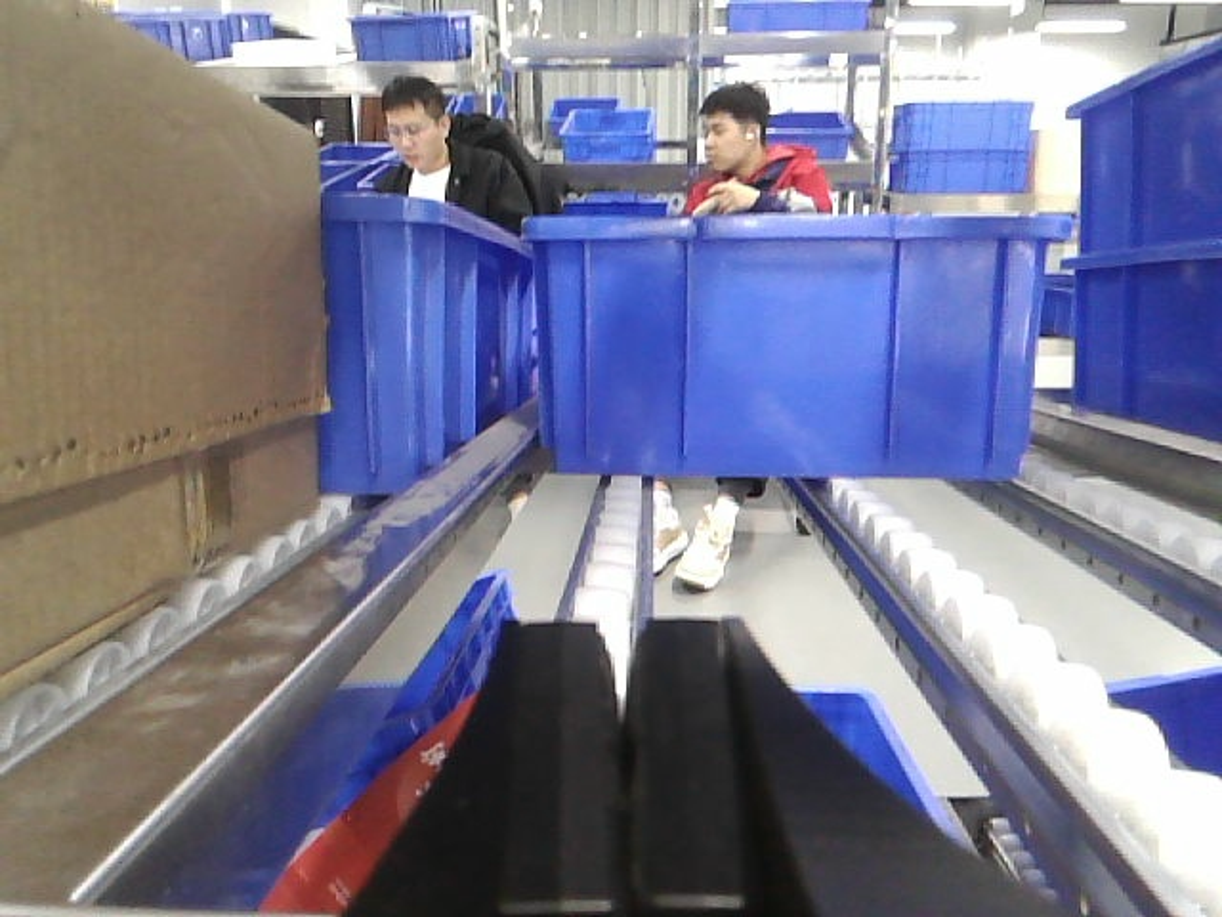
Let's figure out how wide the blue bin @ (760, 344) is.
Roughly 17.1 centimeters.
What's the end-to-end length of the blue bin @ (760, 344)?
Roughly 32.5 centimeters.
